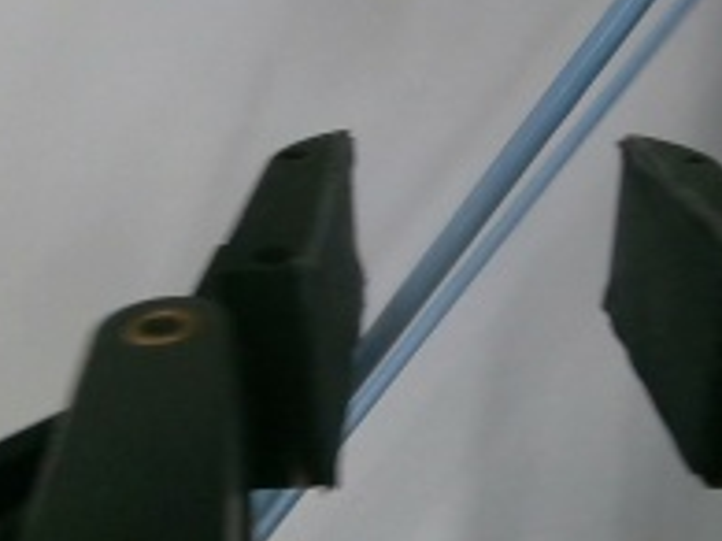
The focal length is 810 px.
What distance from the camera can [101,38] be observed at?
0.265 meters

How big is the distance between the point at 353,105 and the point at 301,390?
0.178 meters

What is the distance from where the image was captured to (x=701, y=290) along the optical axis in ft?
0.280

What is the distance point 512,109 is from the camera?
25.0 centimetres

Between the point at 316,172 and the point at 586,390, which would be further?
the point at 586,390

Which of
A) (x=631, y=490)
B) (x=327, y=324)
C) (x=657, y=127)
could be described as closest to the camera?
(x=327, y=324)

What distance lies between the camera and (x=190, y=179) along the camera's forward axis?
0.808 feet

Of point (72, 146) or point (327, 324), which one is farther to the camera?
point (72, 146)

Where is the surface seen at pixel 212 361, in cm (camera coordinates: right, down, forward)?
(-1.3, 0.8, 7.6)

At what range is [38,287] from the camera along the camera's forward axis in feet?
0.776

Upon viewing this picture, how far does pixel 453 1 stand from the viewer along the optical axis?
265mm

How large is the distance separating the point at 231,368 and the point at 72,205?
18.6 centimetres

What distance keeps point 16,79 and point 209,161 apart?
6.8 centimetres

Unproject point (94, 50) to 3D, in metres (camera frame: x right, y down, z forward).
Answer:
(-0.083, -0.070, 0.264)

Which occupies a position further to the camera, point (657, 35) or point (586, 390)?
point (657, 35)

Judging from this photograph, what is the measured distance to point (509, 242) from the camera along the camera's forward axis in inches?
9.22

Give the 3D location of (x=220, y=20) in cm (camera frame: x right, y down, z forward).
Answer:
(-4.5, -8.0, 26.5)

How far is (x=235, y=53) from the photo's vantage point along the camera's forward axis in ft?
0.855

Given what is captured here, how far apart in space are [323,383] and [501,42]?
0.647 feet

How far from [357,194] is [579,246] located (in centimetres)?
6.8

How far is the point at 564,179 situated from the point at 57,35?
167mm

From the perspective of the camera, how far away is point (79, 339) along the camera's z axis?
0.231 meters

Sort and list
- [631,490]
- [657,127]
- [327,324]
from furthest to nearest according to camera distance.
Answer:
[657,127]
[631,490]
[327,324]
